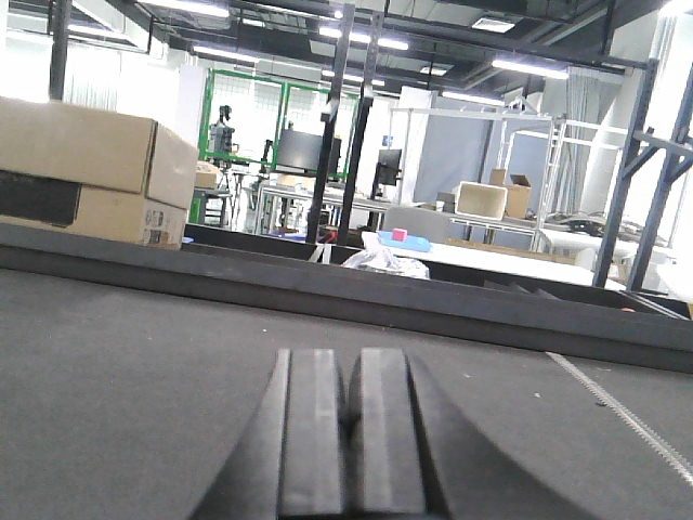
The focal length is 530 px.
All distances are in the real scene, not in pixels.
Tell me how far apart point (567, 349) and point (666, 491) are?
1.328 ft

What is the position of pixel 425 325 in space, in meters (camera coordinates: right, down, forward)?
(0.135, 0.142, 0.912)

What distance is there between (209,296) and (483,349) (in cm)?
46.5

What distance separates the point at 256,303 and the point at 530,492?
860mm

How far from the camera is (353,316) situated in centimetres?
91.1

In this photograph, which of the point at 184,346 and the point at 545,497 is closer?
the point at 545,497

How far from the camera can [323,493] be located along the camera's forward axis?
0.076 meters

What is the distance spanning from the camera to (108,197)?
2.995 ft

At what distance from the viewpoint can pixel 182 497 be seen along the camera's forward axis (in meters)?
0.411

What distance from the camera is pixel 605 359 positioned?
919 millimetres

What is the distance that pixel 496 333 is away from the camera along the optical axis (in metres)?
0.913

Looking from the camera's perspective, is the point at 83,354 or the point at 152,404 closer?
the point at 152,404

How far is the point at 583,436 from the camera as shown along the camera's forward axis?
619 millimetres

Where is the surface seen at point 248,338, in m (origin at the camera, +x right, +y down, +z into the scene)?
(-0.137, 0.136, 0.759)

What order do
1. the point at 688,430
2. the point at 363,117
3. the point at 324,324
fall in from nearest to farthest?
the point at 688,430 → the point at 324,324 → the point at 363,117

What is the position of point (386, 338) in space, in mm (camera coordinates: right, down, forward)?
(65, 153, 853)

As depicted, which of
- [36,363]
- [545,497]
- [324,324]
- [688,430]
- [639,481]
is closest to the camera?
[545,497]

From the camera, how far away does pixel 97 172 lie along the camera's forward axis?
0.905 meters

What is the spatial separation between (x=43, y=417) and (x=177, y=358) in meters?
0.185

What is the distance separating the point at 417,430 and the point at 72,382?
566 mm

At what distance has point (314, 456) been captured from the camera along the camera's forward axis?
0.082 metres

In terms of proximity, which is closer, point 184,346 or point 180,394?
point 180,394

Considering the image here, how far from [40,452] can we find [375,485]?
0.458 meters
